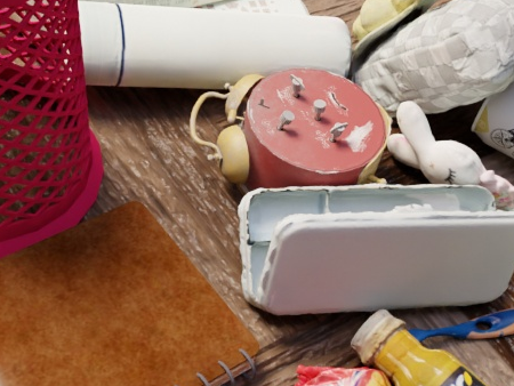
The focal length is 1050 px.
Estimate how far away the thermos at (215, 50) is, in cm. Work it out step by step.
Opposite edges: (82, 43), (349, 57)
Actual size parallel to the image plane ≈ 22.1 cm
Size in the image = √((349 - 82)² + (57 - 43)²) = 267 px
Distance = focal length × actual size / size in the image = 1050 × 22.1 / 267 = 86.9 cm
